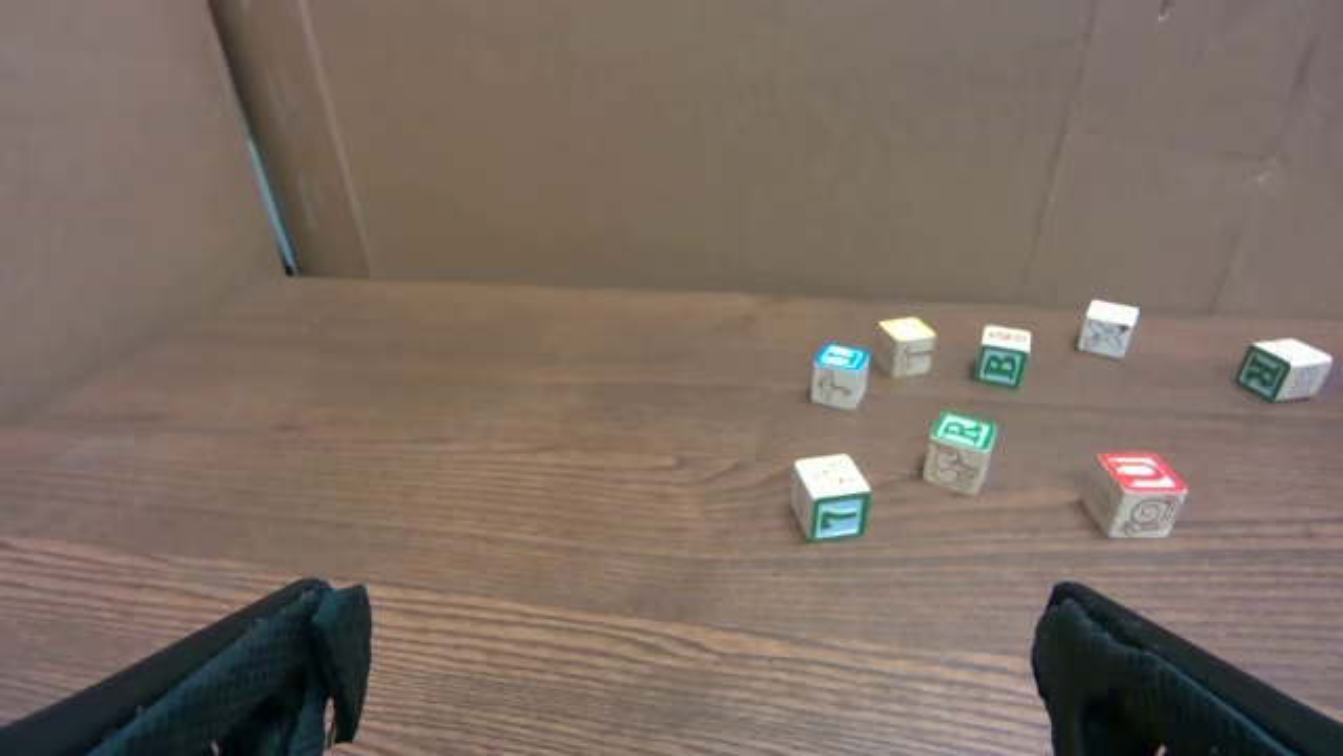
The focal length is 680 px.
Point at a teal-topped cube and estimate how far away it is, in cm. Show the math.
Location: (1004, 345)
Edge pixels: (996, 385), (1010, 328)
Apparent size = √((1010 − 996)² + (385 − 328)²) = 59 px
Physical size ≈ 4.0 cm
Distance = focal length × physical size / apparent size = 680 × 4.0 / 59 = 46.1 cm
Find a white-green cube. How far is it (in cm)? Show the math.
Location: (832, 494)
Edge pixels: (826, 457), (835, 539)
Apparent size = √((835 − 826)² + (539 − 457)²) = 82 px
Physical size ≈ 4.1 cm
Distance = focal length × physical size / apparent size = 680 × 4.1 / 82 = 34.0 cm
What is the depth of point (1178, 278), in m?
0.554
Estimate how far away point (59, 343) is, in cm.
53.5
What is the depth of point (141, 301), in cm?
60.3
